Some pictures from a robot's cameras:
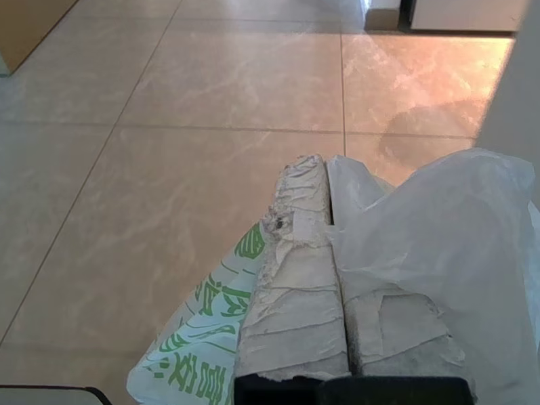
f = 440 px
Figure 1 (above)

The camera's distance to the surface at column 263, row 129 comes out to 116.4 cm.
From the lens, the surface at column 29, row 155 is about 112.8 cm away.
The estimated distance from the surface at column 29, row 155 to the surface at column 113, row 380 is 66.7 cm.
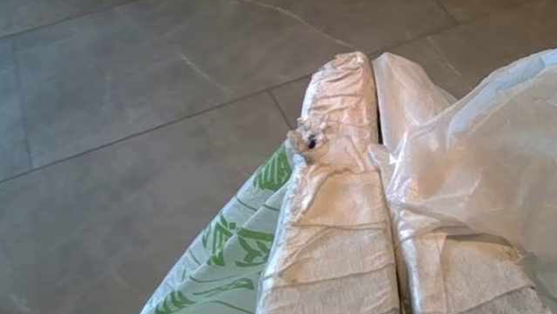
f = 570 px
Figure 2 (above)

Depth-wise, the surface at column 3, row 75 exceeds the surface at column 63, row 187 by 16.8 cm.
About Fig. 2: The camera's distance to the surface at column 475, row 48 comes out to 106.0 cm.
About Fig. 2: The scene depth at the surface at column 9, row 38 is 116.0 cm.
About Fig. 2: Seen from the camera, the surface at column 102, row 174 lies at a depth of 93.6 cm.
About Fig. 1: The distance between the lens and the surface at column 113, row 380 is 74.1 cm.
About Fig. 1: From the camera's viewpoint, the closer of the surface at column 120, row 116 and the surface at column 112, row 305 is the surface at column 112, row 305.
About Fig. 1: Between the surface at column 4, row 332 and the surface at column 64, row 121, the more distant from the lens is the surface at column 64, row 121.
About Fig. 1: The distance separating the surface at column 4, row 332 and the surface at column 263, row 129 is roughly 72.3 cm.
